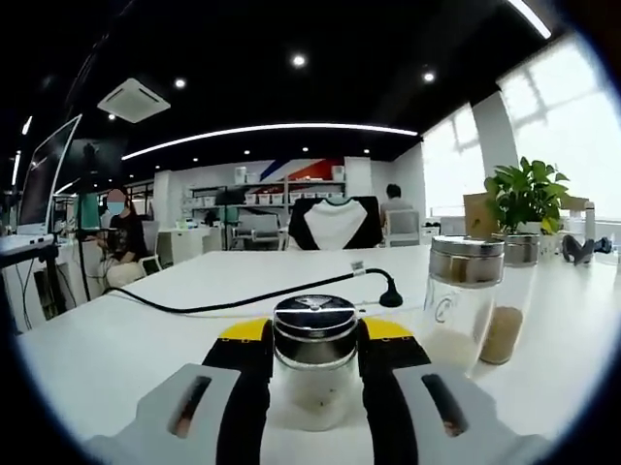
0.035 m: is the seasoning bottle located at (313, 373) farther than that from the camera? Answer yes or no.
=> Yes
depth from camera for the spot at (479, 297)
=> 0.08 m
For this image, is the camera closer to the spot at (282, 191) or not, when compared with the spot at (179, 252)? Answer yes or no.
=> No
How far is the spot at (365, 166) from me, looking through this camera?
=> 4.98 m
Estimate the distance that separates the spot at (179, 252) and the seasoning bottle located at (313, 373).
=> 3.27 m
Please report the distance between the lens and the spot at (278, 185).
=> 4.90 m
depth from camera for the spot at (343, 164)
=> 5.02 m
